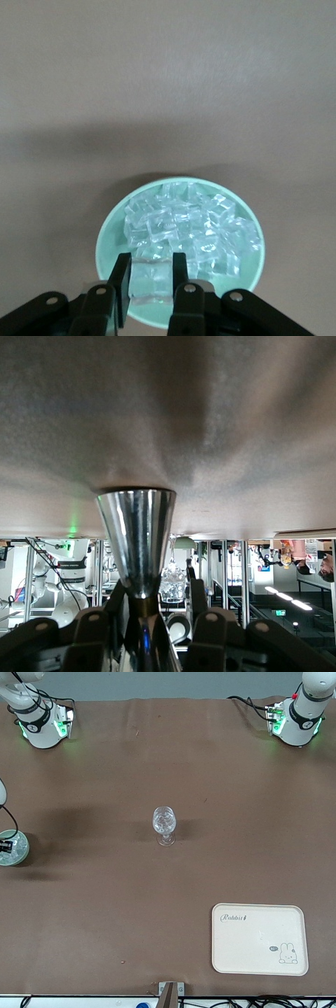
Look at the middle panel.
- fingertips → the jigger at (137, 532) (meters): 0.062
